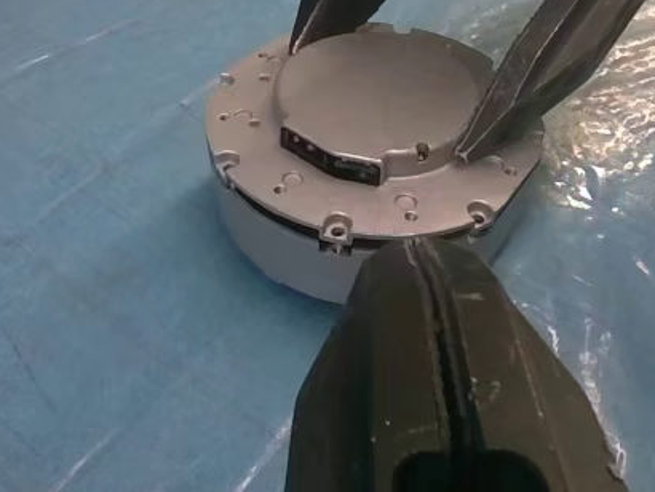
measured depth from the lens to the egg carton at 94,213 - not found
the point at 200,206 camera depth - 20 cm
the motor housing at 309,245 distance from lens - 16 cm
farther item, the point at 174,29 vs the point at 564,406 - the point at 174,29
